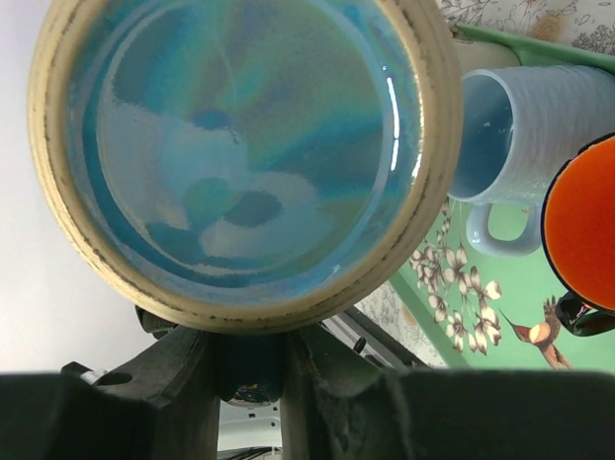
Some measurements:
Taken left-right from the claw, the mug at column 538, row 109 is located 6.9 inches right.
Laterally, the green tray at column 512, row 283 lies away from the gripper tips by 9.0 inches right.
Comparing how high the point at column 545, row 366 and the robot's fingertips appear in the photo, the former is lower.
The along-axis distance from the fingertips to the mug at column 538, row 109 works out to 5.8 inches.
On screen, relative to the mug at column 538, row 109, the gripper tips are lower.
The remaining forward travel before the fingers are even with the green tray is 5.1 inches.
